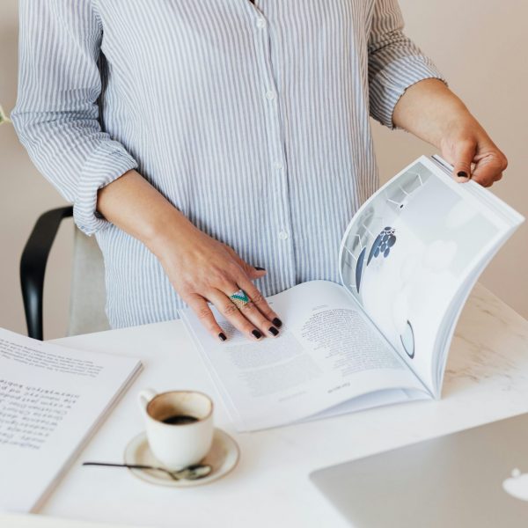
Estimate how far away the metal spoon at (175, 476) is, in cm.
82.8
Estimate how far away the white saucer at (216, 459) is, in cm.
85.3
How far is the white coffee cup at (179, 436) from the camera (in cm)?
81.6
